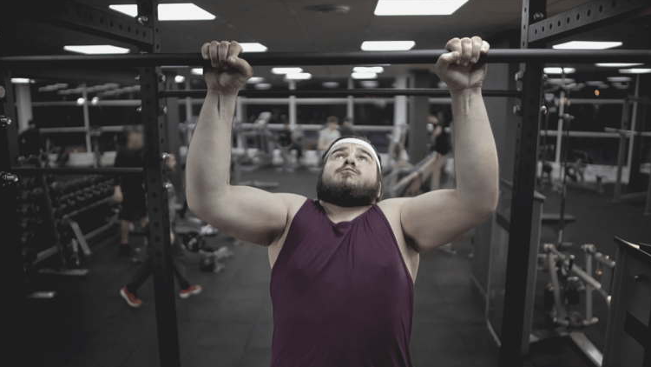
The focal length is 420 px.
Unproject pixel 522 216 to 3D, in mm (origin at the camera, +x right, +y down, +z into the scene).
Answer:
(695, 115, 1478)

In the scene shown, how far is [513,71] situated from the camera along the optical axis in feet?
10.6

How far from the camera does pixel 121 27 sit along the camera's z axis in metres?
1.32

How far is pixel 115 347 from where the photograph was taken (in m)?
2.67

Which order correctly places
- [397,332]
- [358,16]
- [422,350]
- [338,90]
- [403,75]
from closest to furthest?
1. [397,332]
2. [338,90]
3. [422,350]
4. [358,16]
5. [403,75]

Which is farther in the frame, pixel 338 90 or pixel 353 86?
pixel 353 86

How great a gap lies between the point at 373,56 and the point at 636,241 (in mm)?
5087

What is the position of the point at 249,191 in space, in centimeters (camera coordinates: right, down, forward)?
(-21, 2, 114)

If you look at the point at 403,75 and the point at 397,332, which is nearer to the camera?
the point at 397,332

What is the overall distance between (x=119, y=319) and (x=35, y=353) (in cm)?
53

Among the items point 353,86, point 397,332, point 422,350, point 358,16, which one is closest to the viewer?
point 397,332

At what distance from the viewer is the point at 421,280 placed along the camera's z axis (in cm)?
369

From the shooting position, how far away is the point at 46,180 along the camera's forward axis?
3.74 metres

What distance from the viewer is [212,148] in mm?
1046

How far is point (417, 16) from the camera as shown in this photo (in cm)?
320

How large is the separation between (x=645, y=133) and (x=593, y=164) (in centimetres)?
293

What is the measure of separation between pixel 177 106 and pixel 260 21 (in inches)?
159

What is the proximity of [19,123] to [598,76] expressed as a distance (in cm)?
1150

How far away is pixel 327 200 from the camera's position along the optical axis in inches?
46.9

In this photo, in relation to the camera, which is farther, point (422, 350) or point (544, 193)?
point (544, 193)

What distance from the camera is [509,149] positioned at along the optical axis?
3459 mm

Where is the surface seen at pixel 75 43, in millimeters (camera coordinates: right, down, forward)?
(-2336, -1307, 3869)

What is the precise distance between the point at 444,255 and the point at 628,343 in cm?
255
